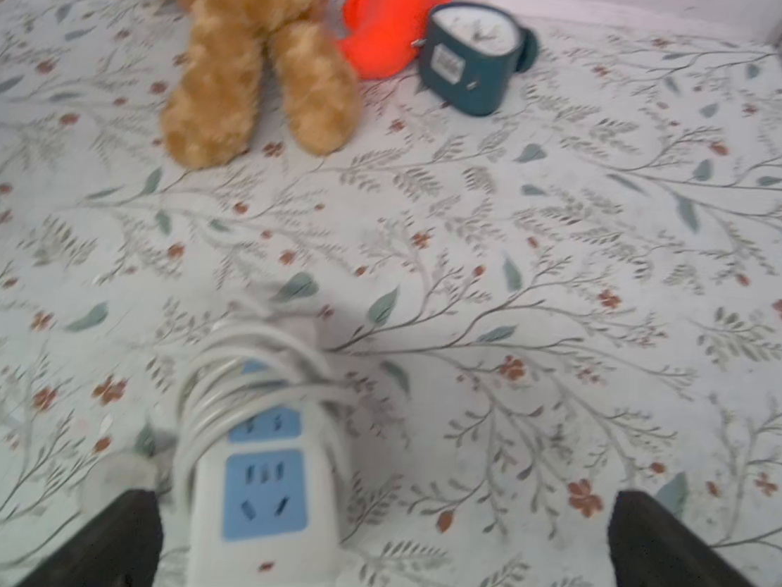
<question>For alignment with the power strip at pixel (260, 497), what lateral step should the arm take?</question>
<answer>left: 5.5 cm</answer>
<question>Still short of the power strip at pixel (260, 497) after the jaws advance 10 cm straight ahead? Yes or no?</question>
<answer>no</answer>
